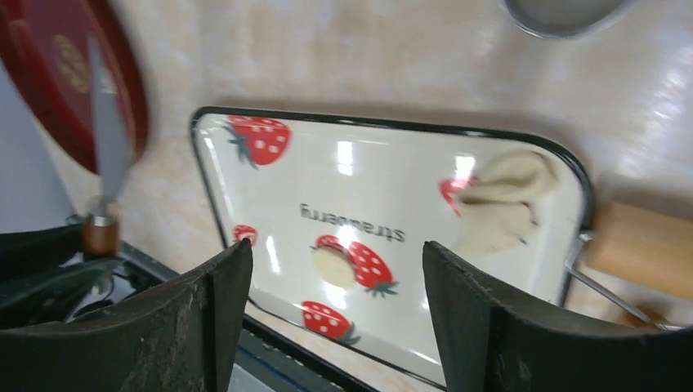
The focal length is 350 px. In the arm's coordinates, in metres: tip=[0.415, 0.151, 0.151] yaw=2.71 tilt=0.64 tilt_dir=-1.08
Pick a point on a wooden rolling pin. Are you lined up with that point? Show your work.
Wooden rolling pin: pixel (641, 245)
Spot straight below the gripper: (435, 150)
Gap right in the picture ≈ 0.122 m
Gap up in the picture ≈ -0.017 m
Picture right, in the arm's axes = (cos(yaw), sin(yaw)) = (cos(2.71), sin(2.71)) = (-0.908, 0.418)
Picture up, in the arm's axes = (-sin(yaw), cos(yaw)) = (-0.418, -0.908)
Move = gap right * picture right + gap up * picture up = 0.122 * (-0.908, 0.418) + (-0.017) * (-0.418, -0.908) = (-0.104, 0.066) m
Goal = tip + move = (0.415, 0.151) + (-0.104, 0.066) = (0.311, 0.217) m
Distance to move = sqrt((-0.104)^2 + 0.066^2) = 0.123 m
Lined up (within 0.02 m)? 0.123 >= 0.02, so no
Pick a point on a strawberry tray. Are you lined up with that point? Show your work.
Strawberry tray: pixel (340, 189)
Spot straight below the gripper: (435, 150)
Gap right in the picture ≈ -0.080 m
Gap up in the picture ≈ -0.054 m
Picture right, in the arm's axes = (cos(yaw), sin(yaw)) = (cos(2.71), sin(2.71)) = (-0.908, 0.418)
Picture up, in the arm's axes = (-sin(yaw), cos(yaw)) = (-0.418, -0.908)
Move = gap right * picture right + gap up * picture up = -0.080 * (-0.908, 0.418) + (-0.054) * (-0.418, -0.908) = (0.095, 0.016) m
Goal = tip + move = (0.415, 0.151) + (0.095, 0.016) = (0.510, 0.167) m
Distance to move = sqrt(0.095^2 + 0.016^2) = 0.096 m
Lined up (within 0.02 m)? 0.096 >= 0.02, so no
